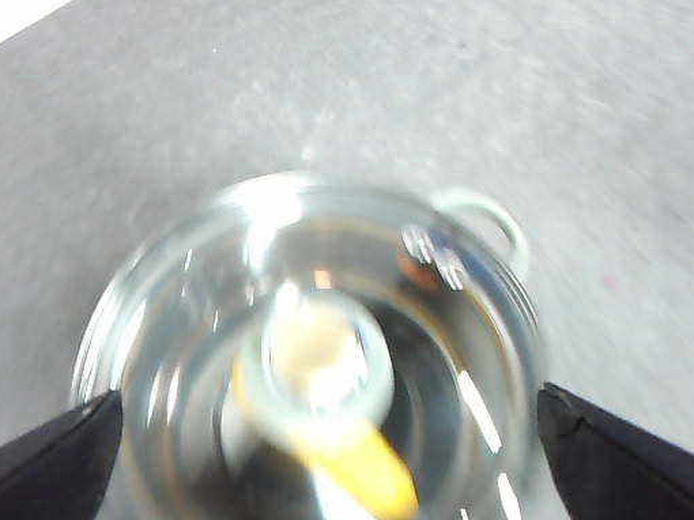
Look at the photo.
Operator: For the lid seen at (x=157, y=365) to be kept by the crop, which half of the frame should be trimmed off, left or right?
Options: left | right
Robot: right
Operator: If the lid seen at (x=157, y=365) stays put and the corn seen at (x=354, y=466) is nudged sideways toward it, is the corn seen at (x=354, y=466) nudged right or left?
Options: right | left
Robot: left
